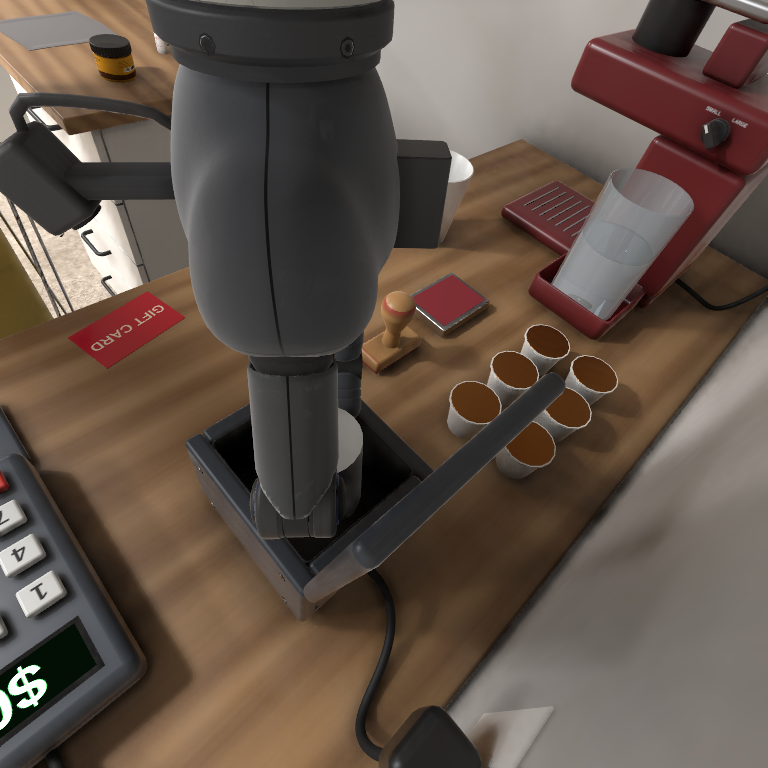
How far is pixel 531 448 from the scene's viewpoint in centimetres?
37.9

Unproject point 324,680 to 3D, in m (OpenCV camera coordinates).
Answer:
(-0.038, 0.188, 0.293)

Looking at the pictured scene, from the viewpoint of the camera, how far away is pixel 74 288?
1.63 metres

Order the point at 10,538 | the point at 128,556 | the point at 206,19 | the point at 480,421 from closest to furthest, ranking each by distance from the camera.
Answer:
the point at 206,19 → the point at 10,538 → the point at 128,556 → the point at 480,421

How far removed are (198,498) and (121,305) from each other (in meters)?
0.22

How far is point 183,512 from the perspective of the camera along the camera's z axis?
13.48 inches

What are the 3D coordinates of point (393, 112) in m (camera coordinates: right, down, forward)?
(0.021, -0.592, 1.010)

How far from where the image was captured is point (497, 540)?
365mm

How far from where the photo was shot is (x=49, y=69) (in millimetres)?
914

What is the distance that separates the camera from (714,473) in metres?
0.22

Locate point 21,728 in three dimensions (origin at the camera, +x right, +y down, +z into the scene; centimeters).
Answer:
(-18.5, 17.5, 23.6)

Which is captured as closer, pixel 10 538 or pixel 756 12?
pixel 10 538

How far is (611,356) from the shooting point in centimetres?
51.2

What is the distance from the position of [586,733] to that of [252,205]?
0.551 feet

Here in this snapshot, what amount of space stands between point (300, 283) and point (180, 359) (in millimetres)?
353

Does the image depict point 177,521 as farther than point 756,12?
No

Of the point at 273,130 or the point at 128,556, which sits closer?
the point at 273,130

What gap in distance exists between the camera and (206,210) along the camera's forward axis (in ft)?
0.36

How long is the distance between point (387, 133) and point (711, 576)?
0.17 meters

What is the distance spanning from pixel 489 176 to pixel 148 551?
0.67 m

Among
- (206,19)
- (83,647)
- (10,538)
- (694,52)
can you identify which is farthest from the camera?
(694,52)

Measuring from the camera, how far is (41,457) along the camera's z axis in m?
0.35

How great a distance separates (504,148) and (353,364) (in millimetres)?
675
